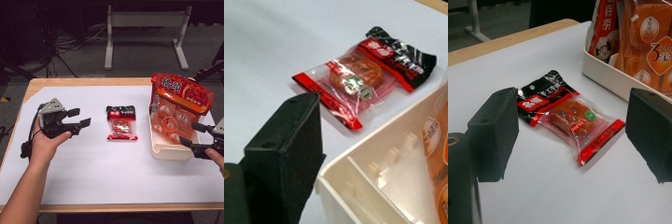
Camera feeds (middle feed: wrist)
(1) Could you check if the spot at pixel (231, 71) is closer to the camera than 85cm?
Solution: Yes.
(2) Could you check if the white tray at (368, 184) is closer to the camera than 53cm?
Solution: Yes.
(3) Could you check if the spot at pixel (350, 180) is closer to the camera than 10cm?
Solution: No.
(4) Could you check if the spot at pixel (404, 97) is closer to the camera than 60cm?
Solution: Yes.
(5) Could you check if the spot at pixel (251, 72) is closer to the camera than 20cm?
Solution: No.
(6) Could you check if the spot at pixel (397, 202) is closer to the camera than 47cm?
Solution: Yes.
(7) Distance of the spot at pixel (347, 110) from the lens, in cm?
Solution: 32.7
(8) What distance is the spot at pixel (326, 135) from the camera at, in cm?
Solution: 31.9
